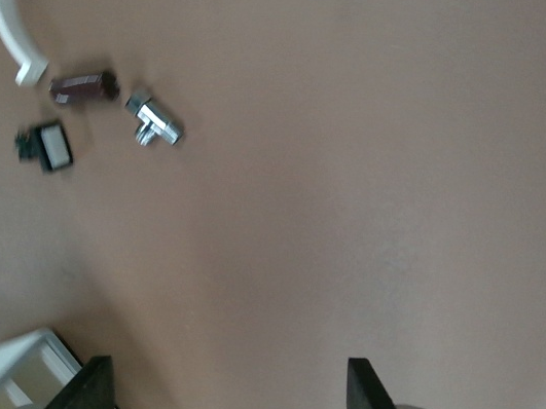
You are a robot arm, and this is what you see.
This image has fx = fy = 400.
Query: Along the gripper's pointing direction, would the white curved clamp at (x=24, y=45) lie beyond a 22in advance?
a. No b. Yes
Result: a.
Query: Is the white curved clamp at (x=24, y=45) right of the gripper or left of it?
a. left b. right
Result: a.
